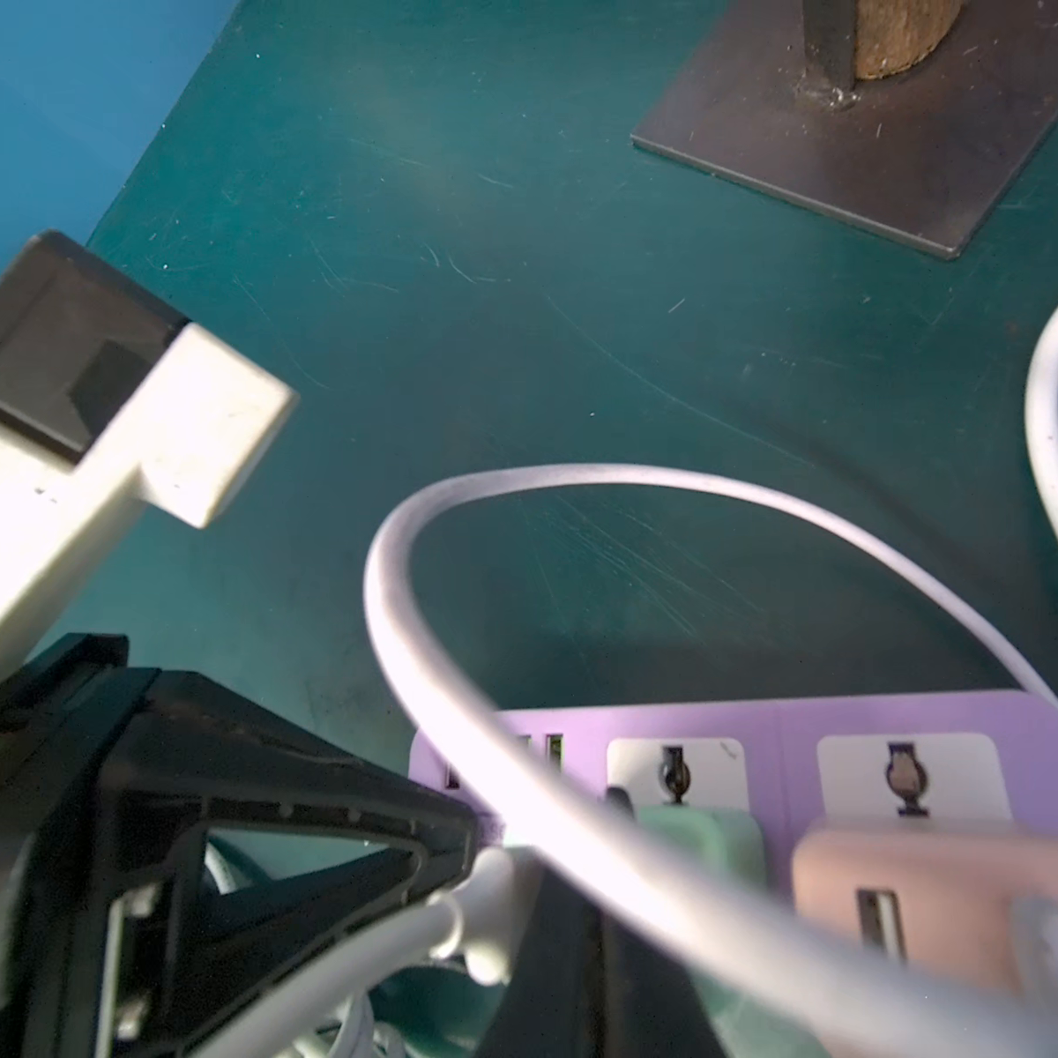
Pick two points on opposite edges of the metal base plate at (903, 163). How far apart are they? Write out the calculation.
Physical span ~ 14.9 cm
Opposite edges: (636, 129), (1048, 129)
Span in pixels = 1048 - 636 = 412 px
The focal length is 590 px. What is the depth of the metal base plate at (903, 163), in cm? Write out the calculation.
Distance = focal length * physical span / span in pixels = 590 * 14.9 / 412 = 21.3 cm
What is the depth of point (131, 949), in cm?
10.7
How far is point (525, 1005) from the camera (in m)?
0.063
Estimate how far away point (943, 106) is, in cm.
20.4
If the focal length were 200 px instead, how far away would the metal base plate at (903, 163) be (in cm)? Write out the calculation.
Distance = focal length * physical span / span in pixels = 200 * 14.9 / 412 = 7.2 cm
